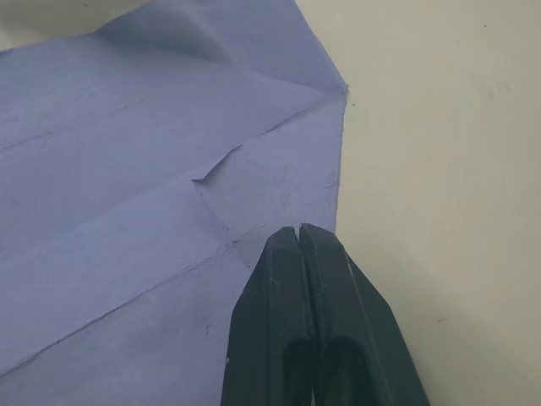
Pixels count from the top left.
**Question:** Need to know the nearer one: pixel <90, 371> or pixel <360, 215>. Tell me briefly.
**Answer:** Pixel <90, 371> is the nearer one.

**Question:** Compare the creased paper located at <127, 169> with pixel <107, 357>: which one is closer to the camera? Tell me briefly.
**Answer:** Pixel <107, 357>, it seems.

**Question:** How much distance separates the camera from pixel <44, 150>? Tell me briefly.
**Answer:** I'd estimate 11.6 centimeters.

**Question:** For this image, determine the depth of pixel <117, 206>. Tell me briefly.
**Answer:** Pixel <117, 206> sits about 10.6 centimeters away.

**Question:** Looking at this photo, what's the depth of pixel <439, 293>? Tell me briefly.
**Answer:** About 9.8 centimeters from the camera.

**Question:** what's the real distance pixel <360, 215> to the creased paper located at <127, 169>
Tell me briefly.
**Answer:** Around 8.2 centimeters, point to point.

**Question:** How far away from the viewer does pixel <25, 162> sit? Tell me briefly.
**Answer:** Depth: 11.3 centimeters.

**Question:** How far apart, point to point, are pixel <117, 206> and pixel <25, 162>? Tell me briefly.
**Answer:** ~3.9 centimeters

